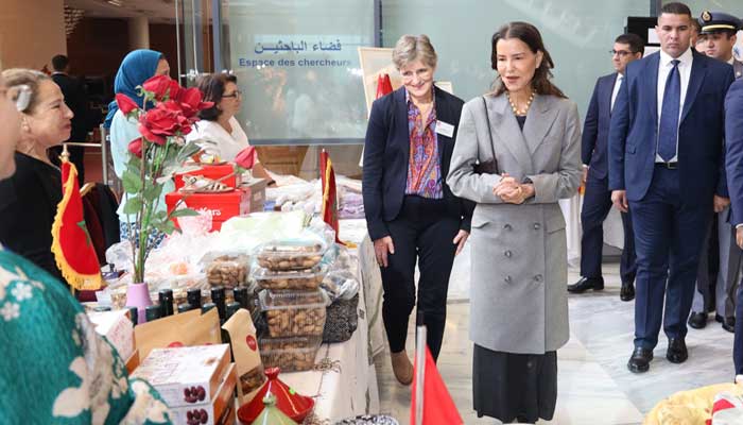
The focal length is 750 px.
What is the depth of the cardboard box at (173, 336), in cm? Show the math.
Opposite edges: (135, 343), (220, 323)
Real size ≈ 15.1 cm
Size in the image = √((220 - 135)² + (343 - 323)²) = 87 px
Depth = focal length · real size / size in the image = 750 · 15.1 / 87 = 130.2 cm
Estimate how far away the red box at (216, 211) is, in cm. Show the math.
Opposite edges: (167, 210), (249, 206)
Real size ≈ 27.1 cm
Size in the image = √((249 - 167)² + (210 - 206)²) = 82 px
Depth = focal length · real size / size in the image = 750 · 27.1 / 82 = 247.9 cm
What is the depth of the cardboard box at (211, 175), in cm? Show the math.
Opposite edges: (172, 177), (240, 175)
Real size ≈ 23.3 cm
Size in the image = √((240 - 172)² + (177 - 175)²) = 68 px
Depth = focal length · real size / size in the image = 750 · 23.3 / 68 = 257.0 cm
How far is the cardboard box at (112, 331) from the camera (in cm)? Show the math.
Opposite edges: (98, 312), (126, 362)
Real size ≈ 8.1 cm
Size in the image = √((126 - 98)² + (362 - 312)²) = 57 px
Depth = focal length · real size / size in the image = 750 · 8.1 / 57 = 106.6 cm
